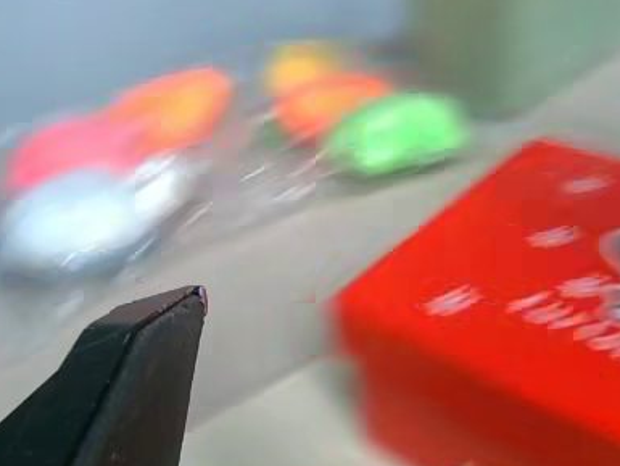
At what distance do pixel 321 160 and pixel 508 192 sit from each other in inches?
7.64

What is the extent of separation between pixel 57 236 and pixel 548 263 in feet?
0.866

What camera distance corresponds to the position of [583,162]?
27.4cm

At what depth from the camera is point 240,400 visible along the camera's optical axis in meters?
0.288

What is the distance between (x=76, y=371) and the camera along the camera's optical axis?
72 mm

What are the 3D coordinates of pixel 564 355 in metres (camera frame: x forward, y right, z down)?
(0.179, 0.075, 0.036)

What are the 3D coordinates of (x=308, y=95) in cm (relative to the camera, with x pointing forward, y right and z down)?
(48.6, -0.1, -10.3)

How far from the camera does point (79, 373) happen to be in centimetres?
7.1

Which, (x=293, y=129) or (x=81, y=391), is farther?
(x=293, y=129)

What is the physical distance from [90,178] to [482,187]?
236mm

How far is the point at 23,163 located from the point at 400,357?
33.5 centimetres

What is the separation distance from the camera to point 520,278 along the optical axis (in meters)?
0.212

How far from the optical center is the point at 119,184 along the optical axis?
0.384 metres

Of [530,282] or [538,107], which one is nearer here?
[530,282]

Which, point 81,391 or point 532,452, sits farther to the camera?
point 532,452

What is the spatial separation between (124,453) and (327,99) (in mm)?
426

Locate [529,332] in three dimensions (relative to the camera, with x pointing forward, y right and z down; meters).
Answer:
(0.189, 0.067, 0.031)

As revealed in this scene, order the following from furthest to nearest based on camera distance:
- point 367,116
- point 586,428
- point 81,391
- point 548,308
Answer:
point 367,116, point 548,308, point 586,428, point 81,391

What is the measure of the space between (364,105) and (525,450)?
0.989 feet

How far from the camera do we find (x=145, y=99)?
50.0 centimetres

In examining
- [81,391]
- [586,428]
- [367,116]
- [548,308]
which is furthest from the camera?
[367,116]

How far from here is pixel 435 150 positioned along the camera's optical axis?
416mm

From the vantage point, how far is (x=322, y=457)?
0.833ft
